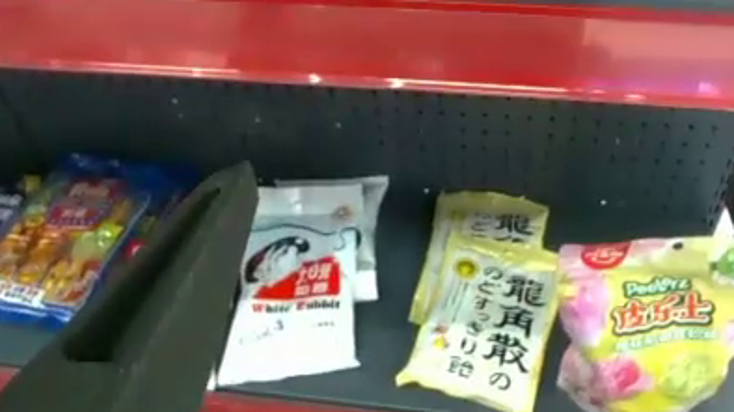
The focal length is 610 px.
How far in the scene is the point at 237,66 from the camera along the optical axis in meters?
0.29

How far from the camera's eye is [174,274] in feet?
0.31

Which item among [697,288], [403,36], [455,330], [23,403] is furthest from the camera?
[455,330]

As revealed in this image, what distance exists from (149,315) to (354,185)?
0.62m

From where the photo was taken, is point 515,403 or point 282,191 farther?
point 282,191

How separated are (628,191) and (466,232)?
204 millimetres

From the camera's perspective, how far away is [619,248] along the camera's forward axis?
17.36 inches

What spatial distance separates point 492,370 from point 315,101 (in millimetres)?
355

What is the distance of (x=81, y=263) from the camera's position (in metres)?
0.72

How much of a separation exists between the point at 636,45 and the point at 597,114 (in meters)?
0.42

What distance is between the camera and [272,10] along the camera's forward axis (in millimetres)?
278

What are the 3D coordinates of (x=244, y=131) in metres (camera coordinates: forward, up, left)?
(0.769, 0.090, 0.144)

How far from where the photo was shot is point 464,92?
0.885 ft

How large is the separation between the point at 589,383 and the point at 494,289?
0.467ft

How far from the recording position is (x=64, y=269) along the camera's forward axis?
719 millimetres

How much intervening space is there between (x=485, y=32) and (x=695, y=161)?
1.664ft

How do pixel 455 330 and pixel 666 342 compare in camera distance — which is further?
pixel 455 330

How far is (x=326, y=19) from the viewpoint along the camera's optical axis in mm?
274

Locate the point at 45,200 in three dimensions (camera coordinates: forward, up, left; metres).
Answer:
(0.799, 0.006, 0.385)

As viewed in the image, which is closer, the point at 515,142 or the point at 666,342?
the point at 666,342

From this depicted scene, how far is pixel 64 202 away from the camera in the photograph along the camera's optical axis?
0.79 meters

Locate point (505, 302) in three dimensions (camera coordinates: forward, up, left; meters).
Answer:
(0.618, -0.100, -0.144)

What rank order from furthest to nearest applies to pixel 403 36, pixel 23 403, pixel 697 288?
pixel 697 288, pixel 403 36, pixel 23 403
